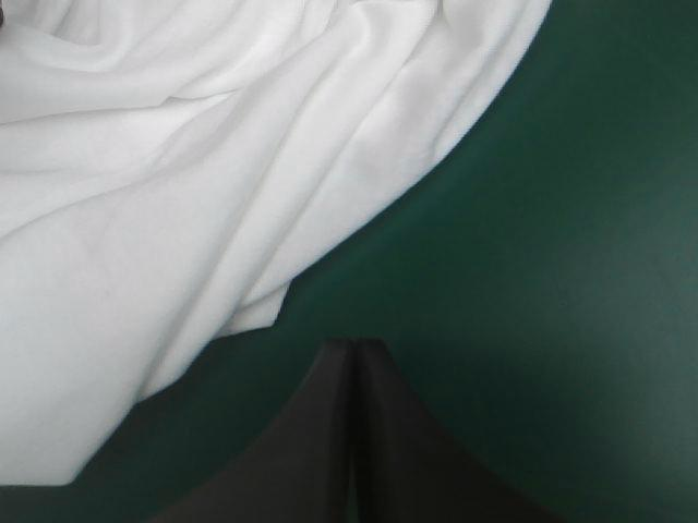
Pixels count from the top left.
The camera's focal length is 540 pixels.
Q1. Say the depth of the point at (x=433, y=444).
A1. ~7.8 centimetres.

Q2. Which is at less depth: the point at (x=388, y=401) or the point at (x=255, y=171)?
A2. The point at (x=388, y=401).

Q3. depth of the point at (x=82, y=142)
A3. ~20.5 centimetres.

